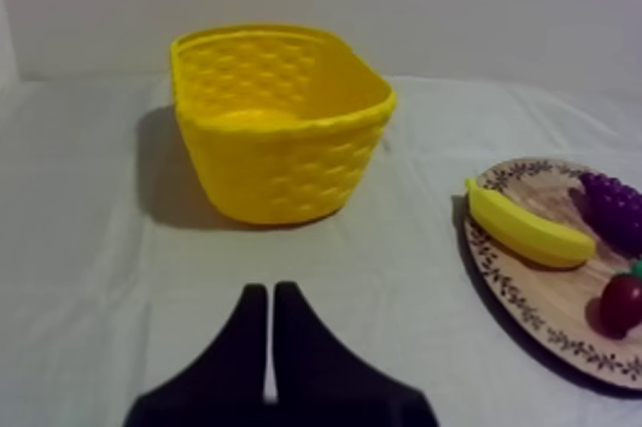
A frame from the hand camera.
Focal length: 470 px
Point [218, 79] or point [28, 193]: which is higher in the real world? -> Point [218, 79].
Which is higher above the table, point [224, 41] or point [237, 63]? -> Point [224, 41].
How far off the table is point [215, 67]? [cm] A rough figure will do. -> Approximately 7cm.
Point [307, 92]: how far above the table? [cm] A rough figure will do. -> Approximately 4cm.
